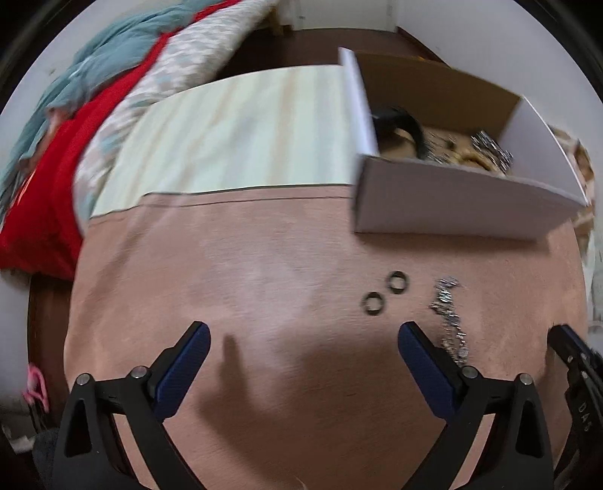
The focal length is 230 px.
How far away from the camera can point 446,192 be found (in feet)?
0.30

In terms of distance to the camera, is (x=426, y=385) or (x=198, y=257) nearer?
(x=426, y=385)

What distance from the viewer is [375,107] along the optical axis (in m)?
0.16

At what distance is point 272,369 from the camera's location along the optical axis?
0.12 meters

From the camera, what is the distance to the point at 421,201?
3.97 inches

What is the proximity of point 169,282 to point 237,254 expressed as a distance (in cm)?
5.7

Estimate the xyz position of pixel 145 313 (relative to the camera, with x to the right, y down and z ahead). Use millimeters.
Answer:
(-118, 43, 140)

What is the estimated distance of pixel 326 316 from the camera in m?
0.13

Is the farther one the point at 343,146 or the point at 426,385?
the point at 343,146

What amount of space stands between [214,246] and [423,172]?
5.28 inches

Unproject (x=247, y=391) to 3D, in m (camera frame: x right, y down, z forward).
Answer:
(-0.034, 0.082, 0.119)

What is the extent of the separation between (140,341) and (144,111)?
1.087 feet

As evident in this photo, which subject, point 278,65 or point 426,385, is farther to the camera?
point 278,65

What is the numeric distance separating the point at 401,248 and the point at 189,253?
14.5 cm

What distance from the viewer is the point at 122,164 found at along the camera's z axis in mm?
203

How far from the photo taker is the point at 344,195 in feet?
0.51

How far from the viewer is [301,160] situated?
6.65 inches
